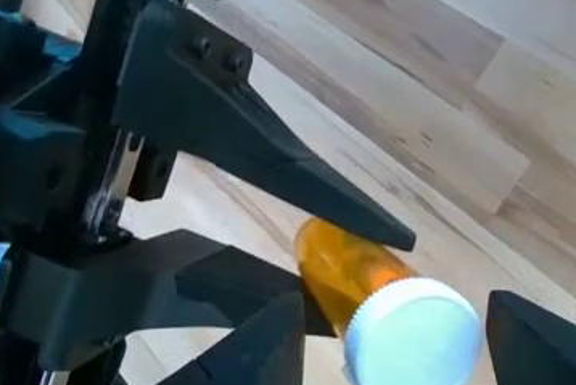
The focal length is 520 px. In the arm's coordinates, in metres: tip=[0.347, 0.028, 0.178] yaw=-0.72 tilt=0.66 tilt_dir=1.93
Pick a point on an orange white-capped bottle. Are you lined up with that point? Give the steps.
Orange white-capped bottle: pixel (403, 319)
Going straight down, the gripper lands at: (405, 312)
Offset right in the image ≈ 0.002 m
Offset up in the image ≈ -0.001 m
Image right, in the arm's axes = (cos(yaw), sin(yaw)) = (cos(-0.72), sin(-0.72)) = (0.752, -0.659)
Image up, in the arm's axes = (-sin(yaw), cos(yaw)) = (0.659, 0.752)
Move = offset right × image right + offset up × image up = 0.002 × (0.752, -0.659) + (-0.001) × (0.659, 0.752) = (0.001, -0.002) m
New position = tip + move = (0.347, 0.028) + (0.001, -0.002) = (0.348, 0.026) m
Length of the move = √(0.001² + (-0.002)²) = 0.002 m
Lined up (within 0.02 m)? 0.002 < 0.02, so yes
